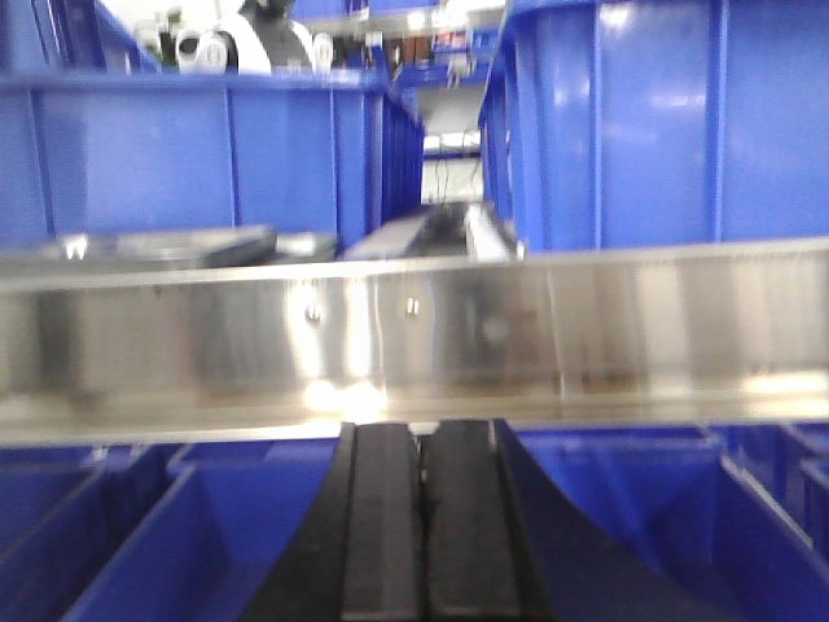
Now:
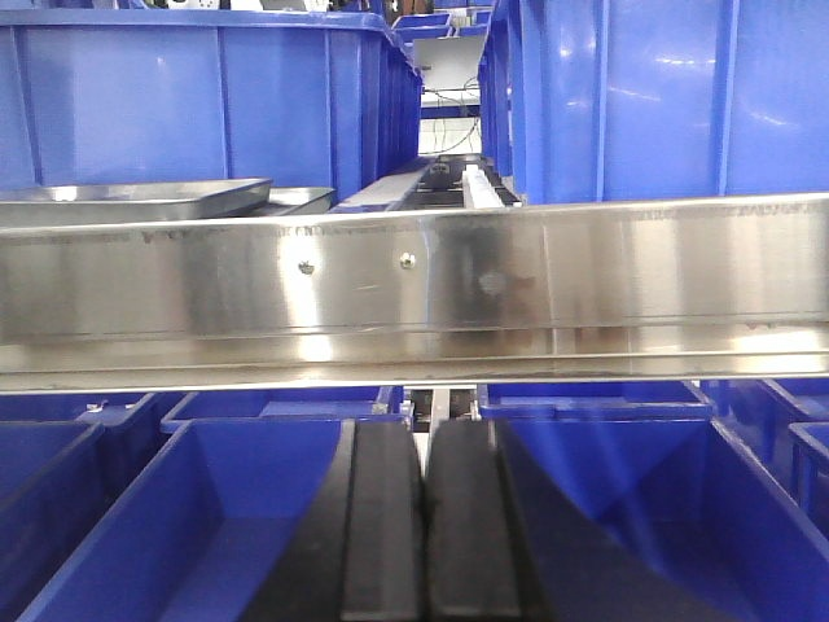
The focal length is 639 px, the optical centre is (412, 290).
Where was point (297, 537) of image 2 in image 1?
on the gripper
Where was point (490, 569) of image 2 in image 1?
on the gripper
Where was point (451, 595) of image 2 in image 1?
on the gripper
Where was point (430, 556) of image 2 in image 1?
on the gripper
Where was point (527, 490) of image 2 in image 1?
on the gripper
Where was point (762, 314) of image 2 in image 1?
[766, 351]
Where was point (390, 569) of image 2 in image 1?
on the gripper
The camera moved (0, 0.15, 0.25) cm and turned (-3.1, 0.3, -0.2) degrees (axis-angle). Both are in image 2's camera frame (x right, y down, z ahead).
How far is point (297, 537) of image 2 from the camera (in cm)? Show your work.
In image 1: it moves with the camera, so can't triangulate
Depth ≈ 8.4 cm
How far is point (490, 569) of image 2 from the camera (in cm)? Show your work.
In image 1: it moves with the camera, so can't triangulate
Depth ≈ 7.5 cm
